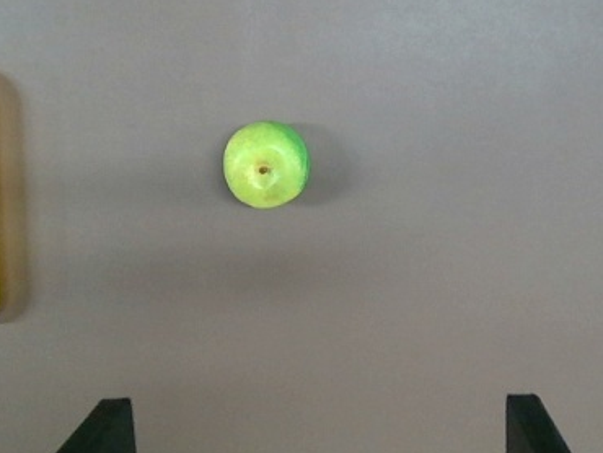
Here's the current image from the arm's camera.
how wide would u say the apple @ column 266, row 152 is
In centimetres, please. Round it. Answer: 8 centimeters
